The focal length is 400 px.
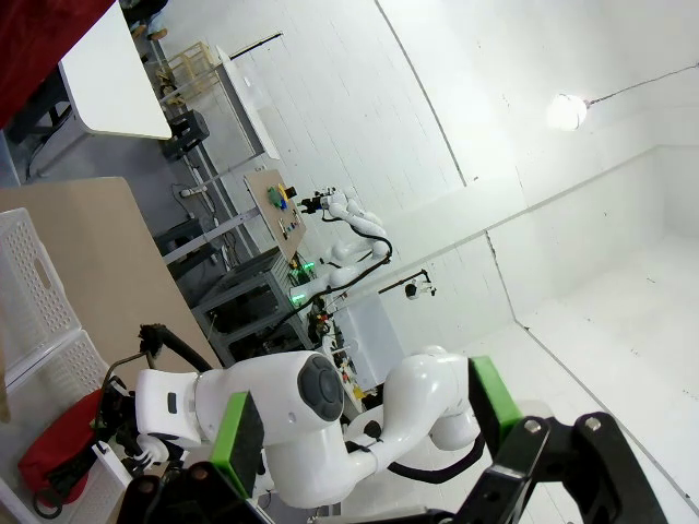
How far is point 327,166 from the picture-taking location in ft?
13.466

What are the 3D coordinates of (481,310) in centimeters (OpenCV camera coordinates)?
(163.2, 46.8, 443.9)

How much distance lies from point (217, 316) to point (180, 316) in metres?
1.945

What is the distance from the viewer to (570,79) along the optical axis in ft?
11.471

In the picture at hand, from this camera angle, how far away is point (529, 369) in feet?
11.937

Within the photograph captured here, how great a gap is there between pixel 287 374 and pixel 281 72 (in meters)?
4.178

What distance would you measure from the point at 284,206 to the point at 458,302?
2.512 m

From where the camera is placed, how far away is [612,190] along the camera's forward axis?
385.3 cm

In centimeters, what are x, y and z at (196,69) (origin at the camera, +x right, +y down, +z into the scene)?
(-172.0, -237.5, 403.7)

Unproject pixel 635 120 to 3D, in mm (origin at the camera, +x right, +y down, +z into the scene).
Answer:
(3472, -1779, 3532)

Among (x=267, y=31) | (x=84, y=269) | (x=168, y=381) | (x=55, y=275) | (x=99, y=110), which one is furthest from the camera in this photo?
(x=267, y=31)

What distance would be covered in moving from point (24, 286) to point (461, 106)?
13.519 ft

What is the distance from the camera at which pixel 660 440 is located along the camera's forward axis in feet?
6.681

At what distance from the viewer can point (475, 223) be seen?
4.148m

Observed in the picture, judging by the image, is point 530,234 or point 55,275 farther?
point 530,234

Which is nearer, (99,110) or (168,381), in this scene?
(168,381)

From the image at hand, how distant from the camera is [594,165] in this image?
378.7 centimetres

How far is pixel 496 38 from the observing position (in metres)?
3.475

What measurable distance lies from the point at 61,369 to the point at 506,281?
4.465 m

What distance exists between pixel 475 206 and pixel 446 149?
704 millimetres

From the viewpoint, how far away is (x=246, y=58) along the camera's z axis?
381.9 cm

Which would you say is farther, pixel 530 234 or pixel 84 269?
pixel 530 234

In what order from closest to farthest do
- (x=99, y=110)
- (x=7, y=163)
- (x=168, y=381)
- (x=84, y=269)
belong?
(x=168, y=381) < (x=84, y=269) < (x=99, y=110) < (x=7, y=163)
